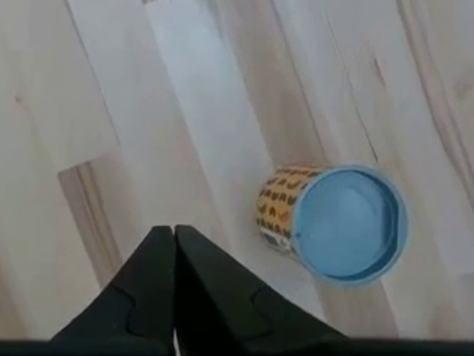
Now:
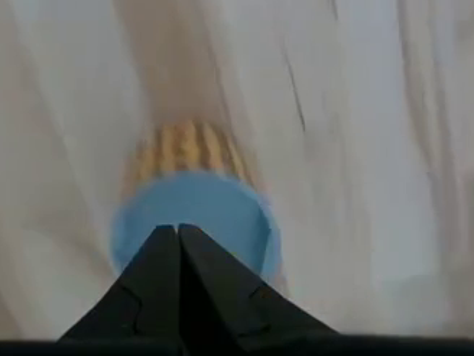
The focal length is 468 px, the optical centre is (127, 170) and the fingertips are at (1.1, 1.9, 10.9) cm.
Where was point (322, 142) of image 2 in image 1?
[392, 171]
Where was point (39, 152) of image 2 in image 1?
[189, 195]
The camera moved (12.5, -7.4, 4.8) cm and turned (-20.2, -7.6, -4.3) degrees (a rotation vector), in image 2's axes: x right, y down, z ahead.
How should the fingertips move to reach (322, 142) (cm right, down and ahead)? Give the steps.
Match in image 1: (392, 171)
Lens distortion: small
Without the rotation = (392, 171) rotated by (20.2, 7.6, 4.3) degrees = (507, 17)
Shift in x = 507 - 322 = 185 px
Pixels from centre = 507 - 127 = 380 px
Depth = (focal length * move right - pixels from centre * move ahead) / shift = (468 * 12.5 - 380 * 4.8) / 185 = (5850 - 1824) / 185 = 4026 / 185 = 21.8 cm
Right of the camera = (x - centre x) * depth / focal length = (322 - 127) * 21.8 / 468 = 9.1 cm
Down from the camera = (y - centre y) * depth / focal length = (142 - 170) * 21.8 / 468 = -1.3 cm
From the fingertips = (right, down, depth) - fingertips = (9.1, -1.3, 21.8) - (1.1, 1.9, 10.9) = (8.0, -3.2, 10.9) cm
If I closed now, would that point be between the fingertips? no
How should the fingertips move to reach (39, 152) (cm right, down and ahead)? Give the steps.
Match in image 1: (189, 195)
Lens distortion: small
Without the rotation = (189, 195) rotated by (20.2, 7.6, 4.3) degrees = (263, 31)
Shift in x = 263 - 39 = 224 px
Pixels from centre = 263 - 127 = 136 px
Depth = (focal length * move right - pixels from centre * move ahead) / shift = (468 * 12.5 - 136 * 4.8) / 224 = (5850 - 652.8) / 224 = 5197.2 / 224 = 23.2 cm
Right of the camera = (x - centre x) * depth / focal length = (39 - 127) * 23.2 / 468 = -4.4 cm
Down from the camera = (y - centre y) * depth / focal length = (152 - 170) * 23.2 / 468 = -0.9 cm
From the fingertips = (right, down, depth) - fingertips = (-4.4, -0.9, 23.2) - (1.1, 1.9, 10.9) = (-5.5, -2.8, 12.3) cm
If I closed now, would that point be between the fingertips? no
